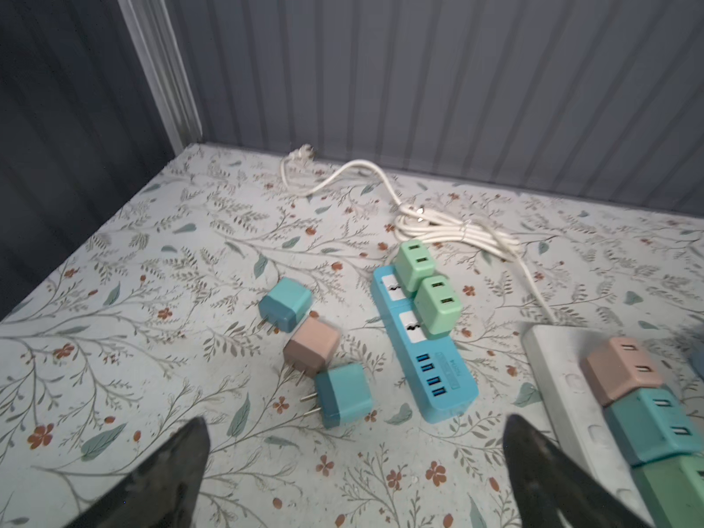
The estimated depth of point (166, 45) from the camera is 49.8 centimeters.
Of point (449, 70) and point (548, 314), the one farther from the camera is point (449, 70).
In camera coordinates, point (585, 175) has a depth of 53.6 centimeters.
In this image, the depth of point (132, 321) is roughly 32.3 centimeters.
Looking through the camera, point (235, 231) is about 42.3 centimeters away.
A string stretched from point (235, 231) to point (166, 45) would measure 33.9 centimeters.
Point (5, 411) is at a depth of 26.1 centimeters.
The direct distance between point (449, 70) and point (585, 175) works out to 31.4 centimeters.
